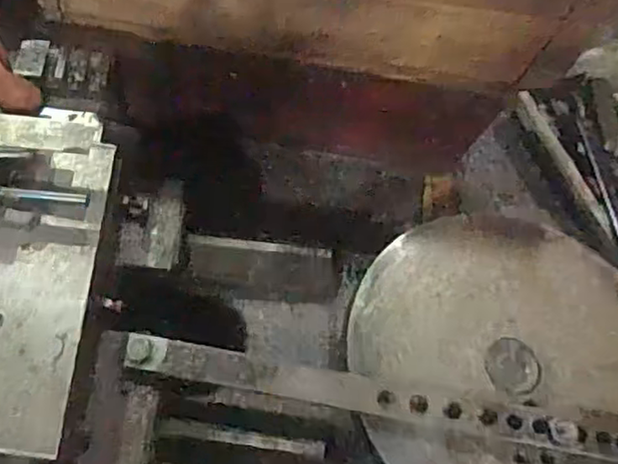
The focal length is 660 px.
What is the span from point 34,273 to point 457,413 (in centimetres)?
25.2

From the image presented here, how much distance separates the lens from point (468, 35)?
0.42m

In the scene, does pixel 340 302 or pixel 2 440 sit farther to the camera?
pixel 340 302

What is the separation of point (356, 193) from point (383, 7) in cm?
24.5

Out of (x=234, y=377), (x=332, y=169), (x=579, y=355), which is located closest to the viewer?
(x=234, y=377)

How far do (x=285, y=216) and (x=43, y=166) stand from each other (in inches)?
11.50

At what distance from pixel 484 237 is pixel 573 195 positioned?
0.646ft

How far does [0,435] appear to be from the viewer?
0.34 m

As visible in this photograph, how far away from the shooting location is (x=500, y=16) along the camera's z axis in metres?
0.41

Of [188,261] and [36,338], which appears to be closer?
[36,338]

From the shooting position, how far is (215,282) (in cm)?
46.7

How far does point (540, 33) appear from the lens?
421 mm

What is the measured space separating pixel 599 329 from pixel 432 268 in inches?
4.01

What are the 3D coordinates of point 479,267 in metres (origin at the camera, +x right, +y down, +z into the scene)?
(0.104, 0.019, 0.458)

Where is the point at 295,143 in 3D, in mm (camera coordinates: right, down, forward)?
(-15, -83, 616)

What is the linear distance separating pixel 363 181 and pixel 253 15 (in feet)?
0.81

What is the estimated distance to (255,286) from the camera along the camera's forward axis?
0.47 meters

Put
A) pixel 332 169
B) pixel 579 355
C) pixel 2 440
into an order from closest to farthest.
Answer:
pixel 2 440 → pixel 579 355 → pixel 332 169

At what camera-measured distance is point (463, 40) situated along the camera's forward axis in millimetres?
428

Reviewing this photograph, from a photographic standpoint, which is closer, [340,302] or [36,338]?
[36,338]

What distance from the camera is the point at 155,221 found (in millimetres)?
443

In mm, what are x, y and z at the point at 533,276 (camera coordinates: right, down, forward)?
(137, 24, 463)

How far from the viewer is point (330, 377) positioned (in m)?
0.41
